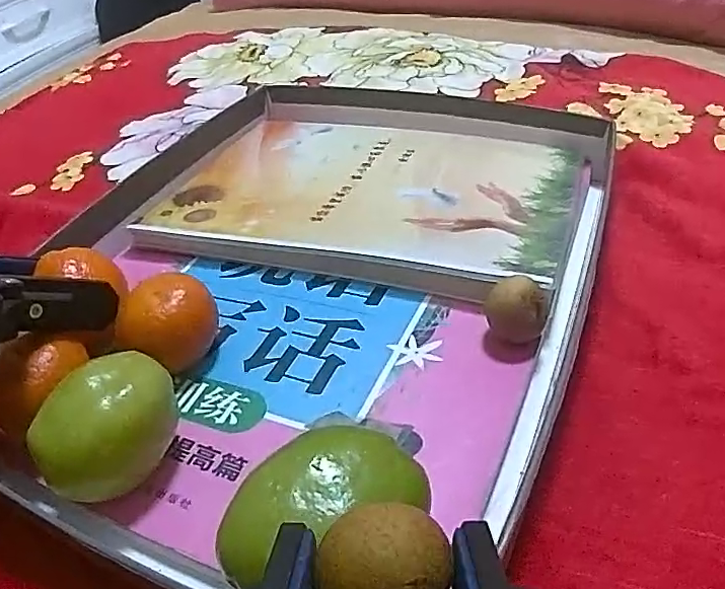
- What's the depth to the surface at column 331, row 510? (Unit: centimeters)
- 13.4cm
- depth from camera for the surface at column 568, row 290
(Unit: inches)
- 9.0in
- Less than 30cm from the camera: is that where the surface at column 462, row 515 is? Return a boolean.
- true
